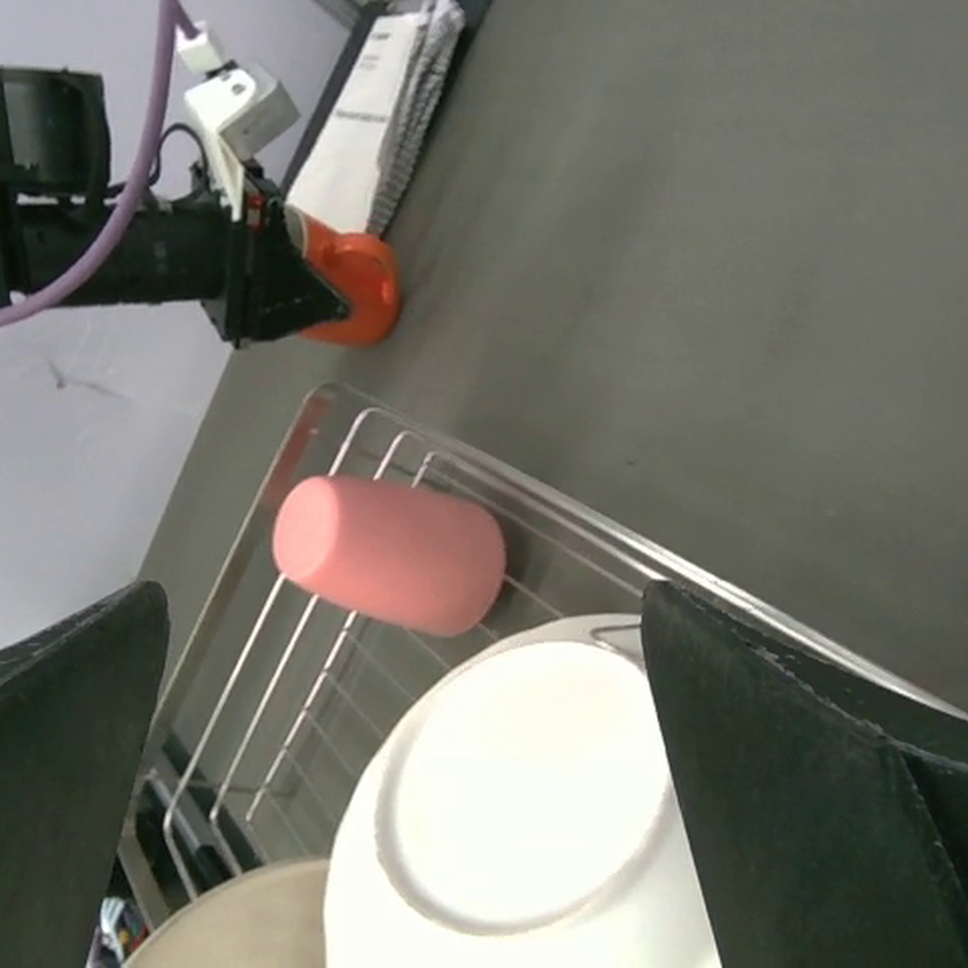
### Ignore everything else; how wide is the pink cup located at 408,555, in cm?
Just about 6.7 cm.

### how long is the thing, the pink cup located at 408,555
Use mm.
close to 122 mm

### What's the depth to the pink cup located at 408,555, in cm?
Around 38.6 cm.

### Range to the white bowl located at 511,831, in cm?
The white bowl located at 511,831 sits about 26.2 cm away.

